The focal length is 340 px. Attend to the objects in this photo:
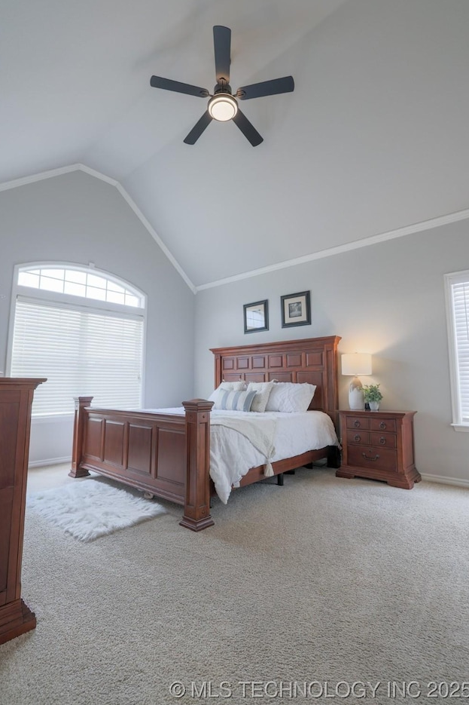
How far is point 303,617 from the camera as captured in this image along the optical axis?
60.6 inches

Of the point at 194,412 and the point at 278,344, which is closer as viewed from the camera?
the point at 194,412

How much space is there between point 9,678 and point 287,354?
421 centimetres

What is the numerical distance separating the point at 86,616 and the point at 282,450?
215 centimetres

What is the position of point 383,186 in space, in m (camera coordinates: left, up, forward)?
(-1.68, 1.87, 3.86)

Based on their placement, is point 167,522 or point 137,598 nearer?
point 137,598

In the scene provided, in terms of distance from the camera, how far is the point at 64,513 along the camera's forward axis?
274 centimetres

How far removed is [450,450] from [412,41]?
3778mm

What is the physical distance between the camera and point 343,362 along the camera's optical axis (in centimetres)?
413

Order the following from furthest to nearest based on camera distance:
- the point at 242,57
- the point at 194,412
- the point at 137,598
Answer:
the point at 242,57, the point at 194,412, the point at 137,598

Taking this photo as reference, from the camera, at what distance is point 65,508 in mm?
2846

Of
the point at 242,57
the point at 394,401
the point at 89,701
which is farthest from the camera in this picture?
the point at 394,401

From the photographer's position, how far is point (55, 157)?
4.28 m

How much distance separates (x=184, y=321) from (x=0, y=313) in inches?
116

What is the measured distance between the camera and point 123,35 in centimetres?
272

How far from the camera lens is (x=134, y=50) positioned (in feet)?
9.65

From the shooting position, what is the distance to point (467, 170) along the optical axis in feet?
11.2

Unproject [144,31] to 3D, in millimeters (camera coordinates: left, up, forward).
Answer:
(728, 2608, 2773)

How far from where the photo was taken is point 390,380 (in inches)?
162

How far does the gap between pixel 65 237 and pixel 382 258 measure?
13.9 ft

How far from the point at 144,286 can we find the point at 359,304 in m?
3.43

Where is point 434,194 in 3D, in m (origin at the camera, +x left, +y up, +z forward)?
(-2.17, 1.70, 3.70)

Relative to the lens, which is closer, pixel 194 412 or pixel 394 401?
pixel 194 412
